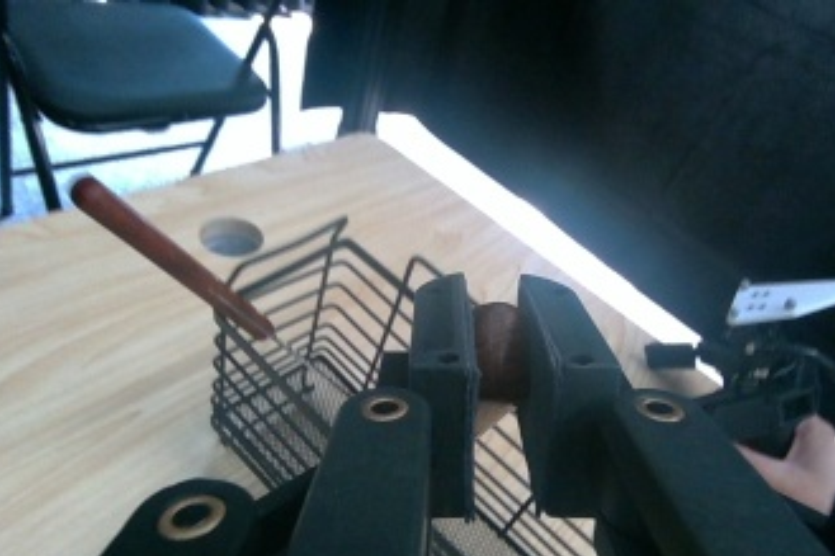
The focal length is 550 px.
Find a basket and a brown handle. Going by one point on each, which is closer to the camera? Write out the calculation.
Basket: at (501, 542), depth ≈ 33.0 cm
Brown handle: at (100, 204), depth ≈ 17.9 cm
Comparison: 17.9 < 33.0
Closer: brown handle
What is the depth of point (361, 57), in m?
1.42
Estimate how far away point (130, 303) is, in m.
0.37
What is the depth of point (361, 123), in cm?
153.4
